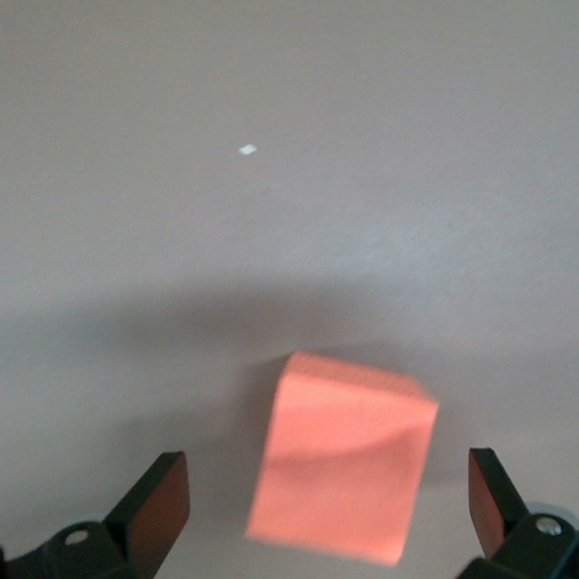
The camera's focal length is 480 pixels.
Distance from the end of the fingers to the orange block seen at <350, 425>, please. ~2.4 centimeters.
